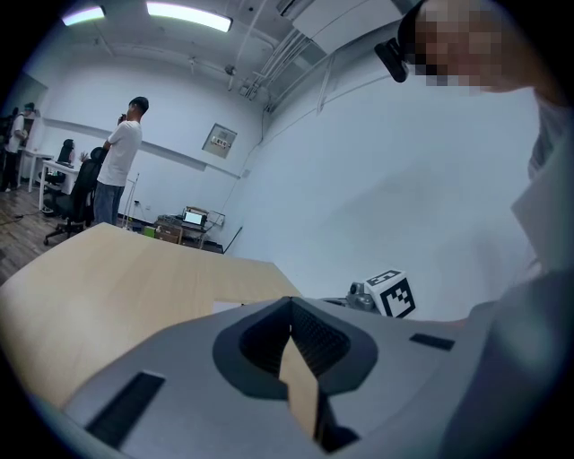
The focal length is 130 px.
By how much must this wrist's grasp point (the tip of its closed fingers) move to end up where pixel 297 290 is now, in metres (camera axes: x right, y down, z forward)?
(0.050, 0.271, 0.576)

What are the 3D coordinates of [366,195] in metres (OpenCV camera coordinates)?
(0.342, -0.148, 0.522)

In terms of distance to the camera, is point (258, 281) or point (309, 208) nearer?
point (258, 281)

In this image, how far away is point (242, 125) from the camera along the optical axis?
2.150 m

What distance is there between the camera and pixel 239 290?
0.496 meters

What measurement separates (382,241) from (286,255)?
56.7cm

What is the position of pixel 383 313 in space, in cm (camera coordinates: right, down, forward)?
(13.2, 11.3, 14.4)

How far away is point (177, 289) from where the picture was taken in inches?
13.56

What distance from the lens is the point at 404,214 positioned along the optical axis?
1.258 feet

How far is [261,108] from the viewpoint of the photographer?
217.2 cm

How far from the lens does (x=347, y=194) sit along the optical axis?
0.604 m

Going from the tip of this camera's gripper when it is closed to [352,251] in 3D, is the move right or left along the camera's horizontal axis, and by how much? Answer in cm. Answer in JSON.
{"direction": "right", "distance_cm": 26.3}

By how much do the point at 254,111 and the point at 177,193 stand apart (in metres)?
2.161

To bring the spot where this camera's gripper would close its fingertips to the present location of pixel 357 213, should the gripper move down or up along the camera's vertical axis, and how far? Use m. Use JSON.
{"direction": "up", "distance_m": 0.124}

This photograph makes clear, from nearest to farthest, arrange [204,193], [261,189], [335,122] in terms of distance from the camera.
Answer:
[335,122], [261,189], [204,193]

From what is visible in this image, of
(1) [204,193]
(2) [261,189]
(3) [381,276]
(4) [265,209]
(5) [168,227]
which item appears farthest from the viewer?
(1) [204,193]

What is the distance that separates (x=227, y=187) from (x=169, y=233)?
1.342 meters

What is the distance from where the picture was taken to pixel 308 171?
89.6 centimetres

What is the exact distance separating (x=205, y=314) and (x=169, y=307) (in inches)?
4.05

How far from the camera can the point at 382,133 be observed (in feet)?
1.601

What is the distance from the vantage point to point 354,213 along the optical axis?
0.551 metres

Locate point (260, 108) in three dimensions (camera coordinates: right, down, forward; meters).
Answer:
(-0.521, -2.460, 2.171)

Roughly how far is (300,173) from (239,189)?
1802mm

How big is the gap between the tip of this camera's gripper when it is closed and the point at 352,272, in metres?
0.473

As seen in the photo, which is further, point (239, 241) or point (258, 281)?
point (239, 241)

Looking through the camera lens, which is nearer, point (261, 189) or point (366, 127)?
point (366, 127)

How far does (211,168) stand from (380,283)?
278.6 centimetres
